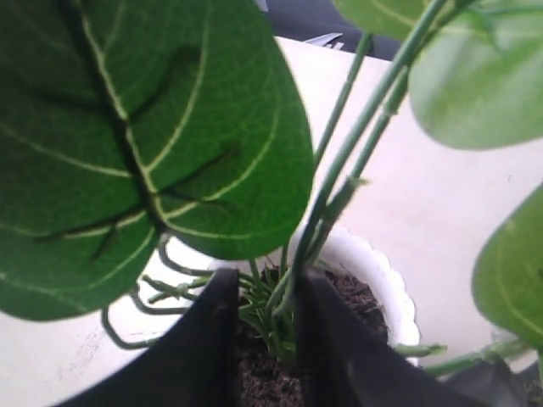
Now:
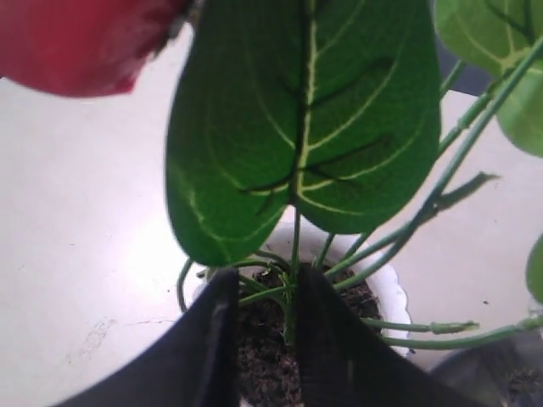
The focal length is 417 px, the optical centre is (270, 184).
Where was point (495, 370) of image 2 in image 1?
[511, 383]
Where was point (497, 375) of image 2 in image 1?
[514, 388]
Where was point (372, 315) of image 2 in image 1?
[378, 324]
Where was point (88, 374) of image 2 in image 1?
[79, 390]
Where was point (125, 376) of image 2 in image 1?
on the gripper
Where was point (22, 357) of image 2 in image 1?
[12, 372]
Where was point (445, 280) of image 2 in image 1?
[455, 283]
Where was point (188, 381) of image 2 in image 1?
on the gripper
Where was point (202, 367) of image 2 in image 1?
on the gripper
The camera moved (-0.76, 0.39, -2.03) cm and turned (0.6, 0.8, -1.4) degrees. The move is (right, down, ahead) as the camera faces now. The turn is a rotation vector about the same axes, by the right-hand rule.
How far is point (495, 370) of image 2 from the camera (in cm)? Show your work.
In image 1: (511, 383)
Lens distortion: small
Corrected for the turn = (511, 383) rotated by (-0.6, -0.8, 1.4) degrees = (500, 393)
Disparity in y = 393 - 370 = 23 px
Pixels from centre = 393 - 184 = 209 px
Depth = (focal length × move down - pixels from centre × move ahead) / disparity = (417 × 0.39 - 209 × (-2.03)) / 23 = (162.63 - (-424.27)) / 23 = 586.9 / 23 = 25.5 cm
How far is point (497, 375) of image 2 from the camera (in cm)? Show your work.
In image 1: (514, 388)
Lens distortion: small
Corrected for the turn = (514, 388) rotated by (-0.6, -0.8, 1.4) degrees = (502, 398)
Disparity in y = 398 - 375 = 23 px
Pixels from centre = 398 - 184 = 214 px
Depth = (focal length × move down - pixels from centre × move ahead) / disparity = (417 × 0.39 - 214 × (-2.03)) / 23 = (162.63 - (-434.42)) / 23 = 597.05 / 23 = 26.0 cm
